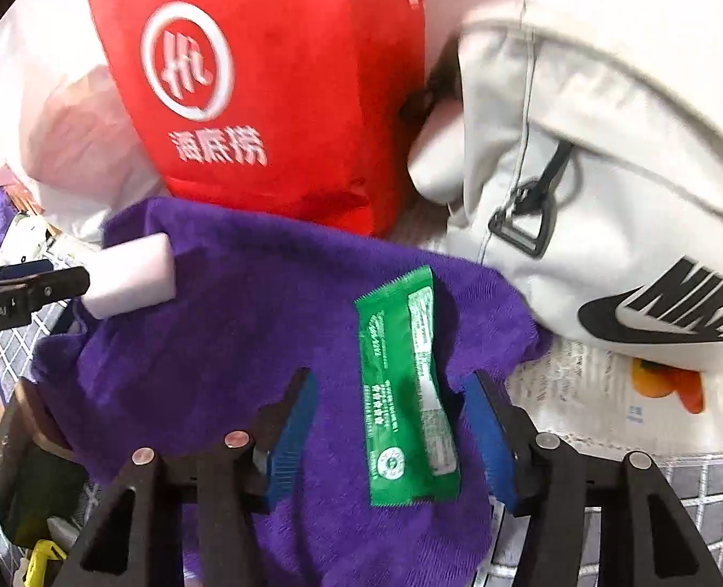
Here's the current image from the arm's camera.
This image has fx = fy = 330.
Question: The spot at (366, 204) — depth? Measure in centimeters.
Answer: 20.1 centimeters

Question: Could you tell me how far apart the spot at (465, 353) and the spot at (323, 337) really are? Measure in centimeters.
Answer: 9.0 centimeters

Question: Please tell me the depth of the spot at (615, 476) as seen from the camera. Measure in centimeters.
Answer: 5.6 centimeters

